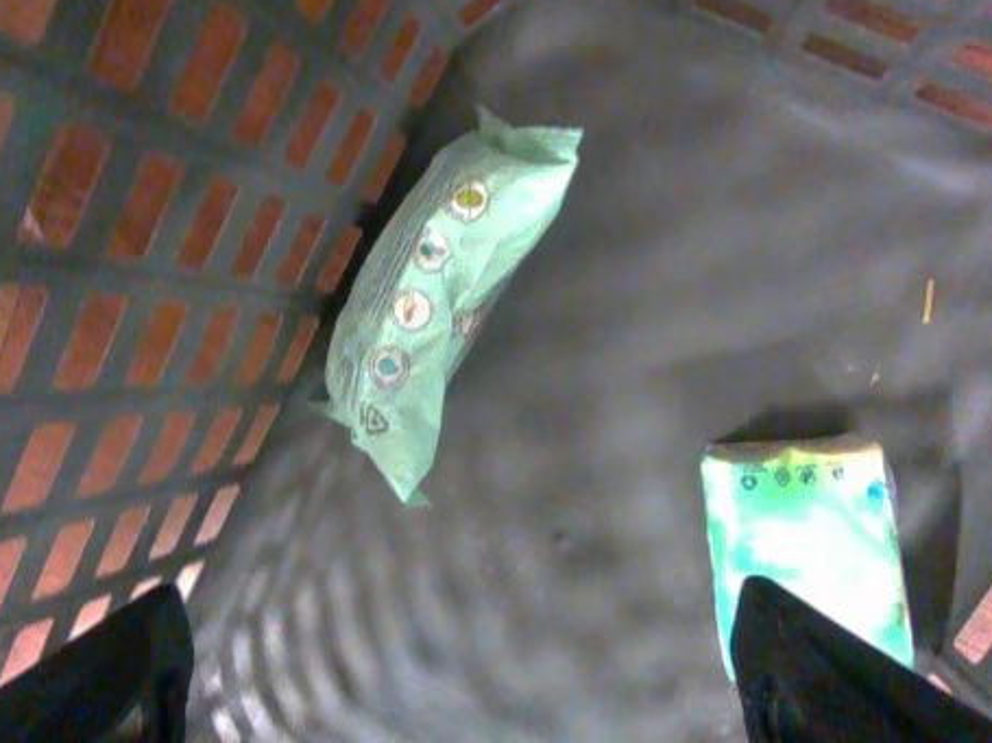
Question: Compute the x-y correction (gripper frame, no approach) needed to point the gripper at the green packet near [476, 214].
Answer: 0.3 centimetres to the right, then 2.5 centimetres up

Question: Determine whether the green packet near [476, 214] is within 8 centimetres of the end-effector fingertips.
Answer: no

